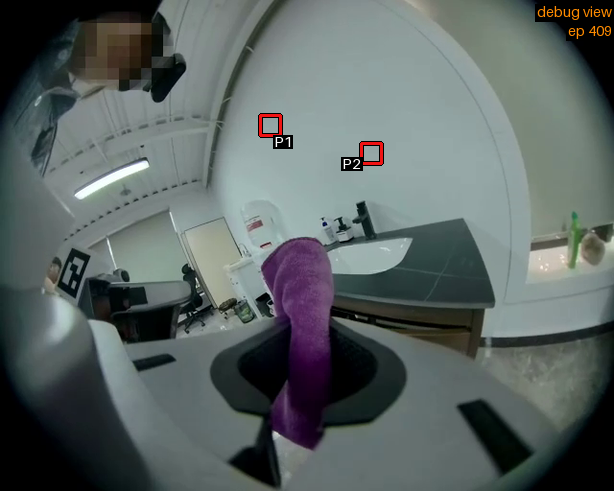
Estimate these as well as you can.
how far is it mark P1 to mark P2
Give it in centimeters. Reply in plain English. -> Measured in 3D, the distance from mark P1 to mark P2 is 86.4 cm.
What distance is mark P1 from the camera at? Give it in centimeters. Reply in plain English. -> Along the camera's viewing axis, mark P1 is 91.9 cm out.
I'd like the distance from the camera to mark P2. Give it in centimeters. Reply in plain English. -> From the lens, mark P2 is about 56.5 cm away.
